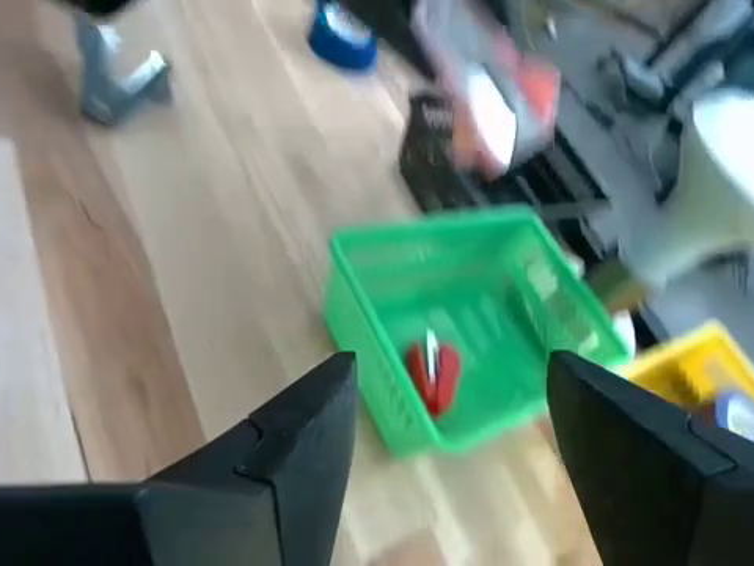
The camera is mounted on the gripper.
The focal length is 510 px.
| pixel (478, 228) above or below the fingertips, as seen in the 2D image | Above. |
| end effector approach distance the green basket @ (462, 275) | 21.8 cm. |
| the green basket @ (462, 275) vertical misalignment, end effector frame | 5.6 cm down. |
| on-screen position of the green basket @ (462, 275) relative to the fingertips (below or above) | Above. |
